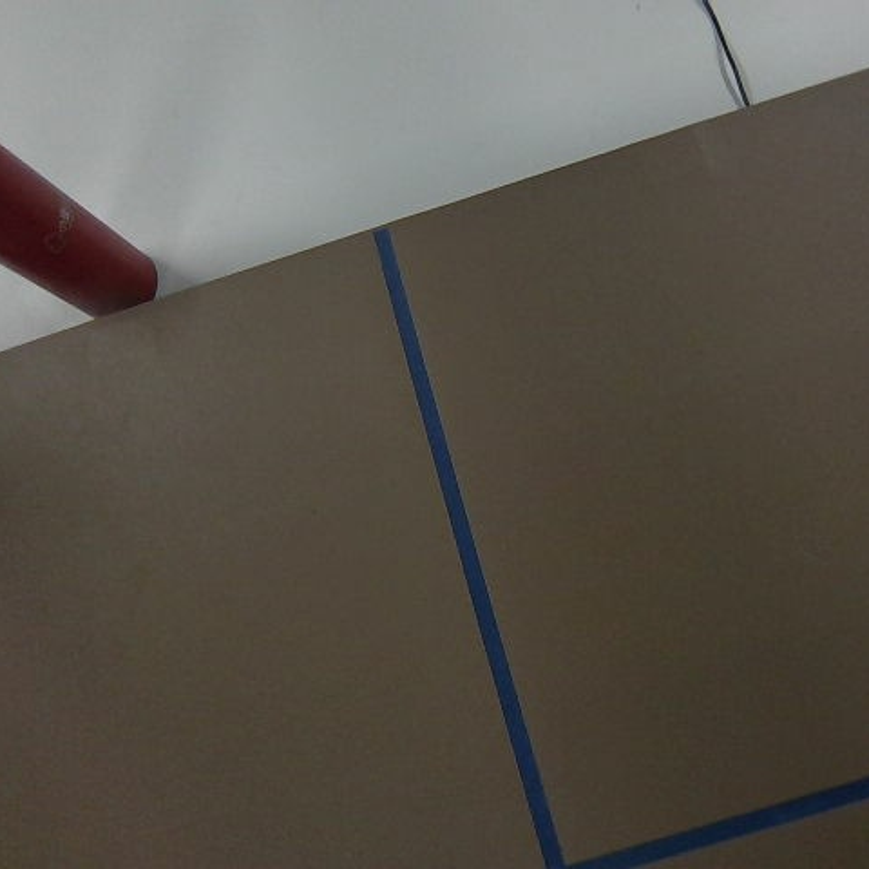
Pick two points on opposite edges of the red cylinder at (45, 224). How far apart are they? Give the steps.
Real span ≈ 5.9 cm
Endpoints: (12, 269), (67, 197)
Span in the image = √((67 − 12)² + (269 − 197)²) = 91 px
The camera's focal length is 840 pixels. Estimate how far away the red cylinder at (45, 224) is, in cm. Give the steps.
Distance = focal length × real span ÷ span in the image = 840 × 5.9 ÷ 91 = 54.5 cm
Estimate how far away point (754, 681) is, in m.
0.45
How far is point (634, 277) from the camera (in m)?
0.51
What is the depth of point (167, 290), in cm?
65.1
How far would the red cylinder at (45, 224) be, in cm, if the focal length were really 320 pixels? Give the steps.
Distance = focal length × real span ÷ span in the image = 320 × 5.9 ÷ 91 = 20.7 cm
